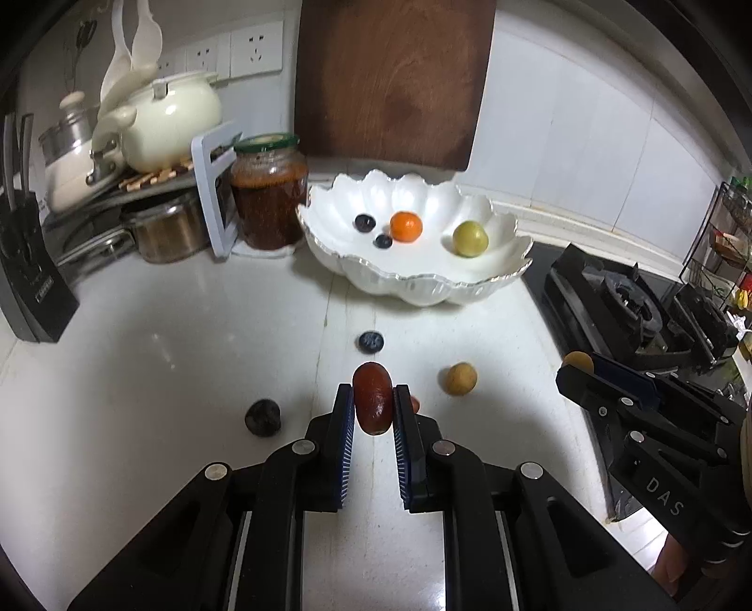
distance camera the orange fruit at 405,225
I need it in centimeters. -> It's roughly 36.2 centimeters from the lens.
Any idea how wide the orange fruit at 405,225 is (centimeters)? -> 4.3 centimeters or so.
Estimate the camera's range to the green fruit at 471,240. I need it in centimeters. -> Around 34.2 centimeters.
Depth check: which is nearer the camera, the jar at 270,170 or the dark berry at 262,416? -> The dark berry is closer.
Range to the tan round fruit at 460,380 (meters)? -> Somewhere near 0.221 meters.
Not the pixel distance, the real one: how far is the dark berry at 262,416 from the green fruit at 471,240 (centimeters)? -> approx 30.7 centimeters
